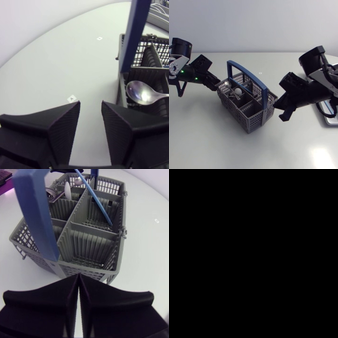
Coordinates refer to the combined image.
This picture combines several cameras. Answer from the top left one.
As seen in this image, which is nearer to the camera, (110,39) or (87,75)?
(87,75)

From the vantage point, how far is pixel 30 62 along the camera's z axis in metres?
0.348

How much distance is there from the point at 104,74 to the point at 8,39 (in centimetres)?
44.1

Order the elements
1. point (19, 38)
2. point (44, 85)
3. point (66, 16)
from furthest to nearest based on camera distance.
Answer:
point (66, 16) → point (19, 38) → point (44, 85)

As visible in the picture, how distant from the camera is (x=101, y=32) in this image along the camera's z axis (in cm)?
36.7

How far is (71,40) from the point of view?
370 millimetres

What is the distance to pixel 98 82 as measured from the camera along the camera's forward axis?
25.2cm

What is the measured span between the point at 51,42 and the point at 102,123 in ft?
1.144

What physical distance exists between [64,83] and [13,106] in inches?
6.68

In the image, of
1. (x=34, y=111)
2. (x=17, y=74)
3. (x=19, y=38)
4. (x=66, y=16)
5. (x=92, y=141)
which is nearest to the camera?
(x=92, y=141)

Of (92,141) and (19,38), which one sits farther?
(19,38)

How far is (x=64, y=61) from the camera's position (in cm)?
31.2

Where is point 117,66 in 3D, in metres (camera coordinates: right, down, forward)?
(0.086, -0.048, 0.268)

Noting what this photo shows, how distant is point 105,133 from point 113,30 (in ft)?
1.184

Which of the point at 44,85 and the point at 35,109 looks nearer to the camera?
the point at 35,109

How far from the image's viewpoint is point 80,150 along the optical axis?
0.177m

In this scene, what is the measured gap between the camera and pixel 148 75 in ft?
0.512

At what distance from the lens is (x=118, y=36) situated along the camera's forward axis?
13.25 inches

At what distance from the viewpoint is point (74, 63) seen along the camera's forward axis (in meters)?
0.299

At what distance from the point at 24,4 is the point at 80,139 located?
1.710 feet

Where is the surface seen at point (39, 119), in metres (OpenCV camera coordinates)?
(-0.023, 0.018, 0.049)

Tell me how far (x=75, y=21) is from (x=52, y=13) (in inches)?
4.99

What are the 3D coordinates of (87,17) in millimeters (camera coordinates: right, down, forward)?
(9, -336, 465)
